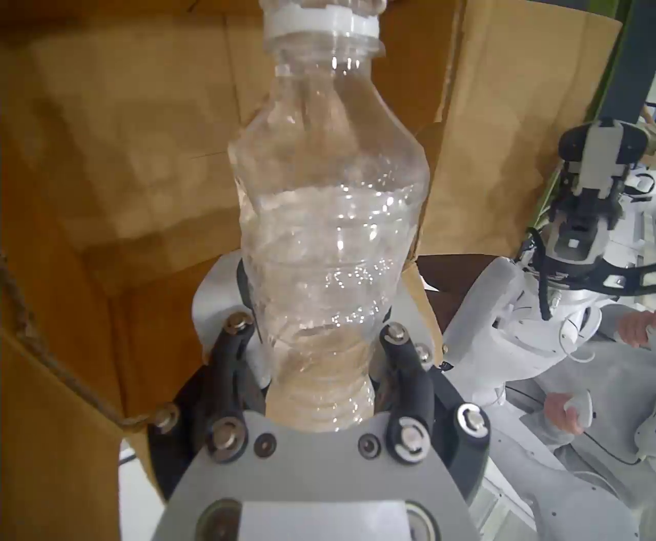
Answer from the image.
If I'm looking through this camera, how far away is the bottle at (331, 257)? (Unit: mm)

About 67 mm

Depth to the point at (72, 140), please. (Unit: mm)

About 172 mm

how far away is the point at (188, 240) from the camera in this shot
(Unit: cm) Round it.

About 26 cm

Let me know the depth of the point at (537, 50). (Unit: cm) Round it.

About 17 cm

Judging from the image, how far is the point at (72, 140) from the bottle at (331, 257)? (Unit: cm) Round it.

About 24 cm

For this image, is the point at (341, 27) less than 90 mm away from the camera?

Yes

